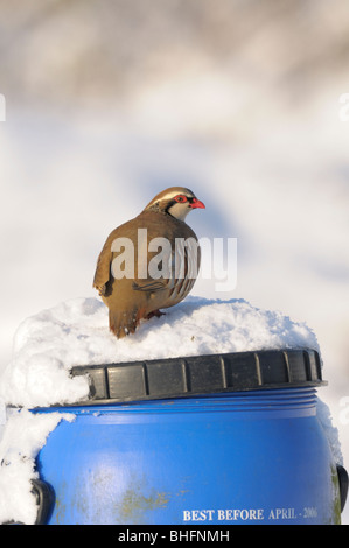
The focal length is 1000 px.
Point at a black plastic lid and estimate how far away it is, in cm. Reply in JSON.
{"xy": [200, 374], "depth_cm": 137.8}
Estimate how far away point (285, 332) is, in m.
1.49
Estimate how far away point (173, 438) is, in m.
1.38
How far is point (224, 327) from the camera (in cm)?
146.7
